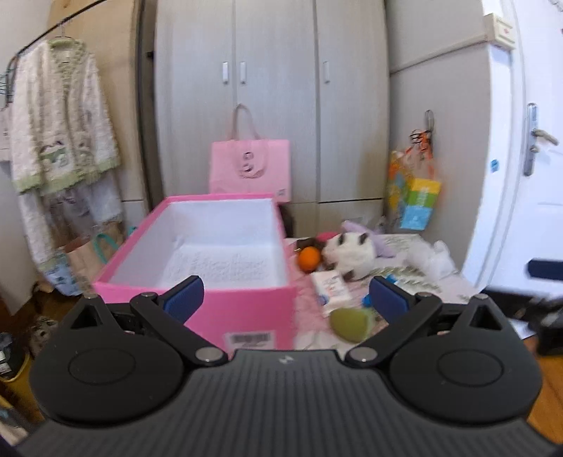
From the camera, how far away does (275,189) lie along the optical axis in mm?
1012

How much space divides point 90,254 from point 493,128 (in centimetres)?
154.5

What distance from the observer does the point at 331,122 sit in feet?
3.598

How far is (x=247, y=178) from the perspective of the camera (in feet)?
3.315

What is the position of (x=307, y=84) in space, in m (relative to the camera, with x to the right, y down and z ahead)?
(0.100, -0.566, 1.023)

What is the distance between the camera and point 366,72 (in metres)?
1.025

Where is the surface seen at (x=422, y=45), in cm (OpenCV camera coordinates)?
(53.7, -66.6, 75.4)

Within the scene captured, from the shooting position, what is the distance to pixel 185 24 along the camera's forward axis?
2.778 ft

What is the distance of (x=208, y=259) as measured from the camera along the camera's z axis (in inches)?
18.43

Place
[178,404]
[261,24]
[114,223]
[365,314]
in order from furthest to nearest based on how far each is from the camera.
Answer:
[114,223]
[261,24]
[365,314]
[178,404]

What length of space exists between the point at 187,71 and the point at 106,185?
2.222ft

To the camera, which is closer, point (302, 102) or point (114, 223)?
point (302, 102)

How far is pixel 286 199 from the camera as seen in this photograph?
3.320ft

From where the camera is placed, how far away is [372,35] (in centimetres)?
95.5

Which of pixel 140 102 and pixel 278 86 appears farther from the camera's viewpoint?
pixel 278 86

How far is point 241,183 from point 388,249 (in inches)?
26.58

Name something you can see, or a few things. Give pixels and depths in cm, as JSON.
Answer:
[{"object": "white plush", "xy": [349, 251], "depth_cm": 39.2}, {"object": "open pink box", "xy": [197, 260], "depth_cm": 46.5}]

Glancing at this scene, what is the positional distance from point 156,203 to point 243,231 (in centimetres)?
89.2
